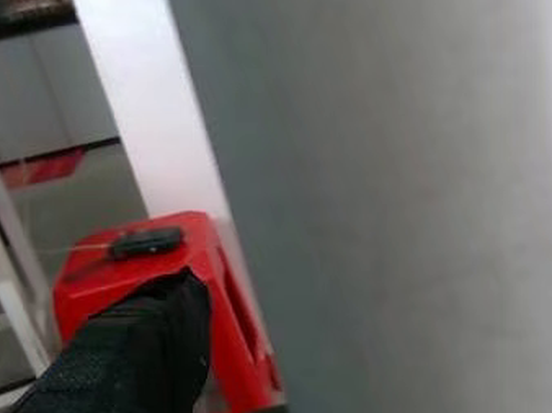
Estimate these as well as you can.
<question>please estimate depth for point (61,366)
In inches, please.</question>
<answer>The camera is separated from point (61,366) by 3.1 inches.</answer>
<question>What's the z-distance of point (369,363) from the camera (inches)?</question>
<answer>The z-distance from the camera to point (369,363) is 2.8 inches.</answer>
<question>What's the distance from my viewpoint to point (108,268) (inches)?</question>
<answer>The depth of point (108,268) is 45.3 inches.</answer>
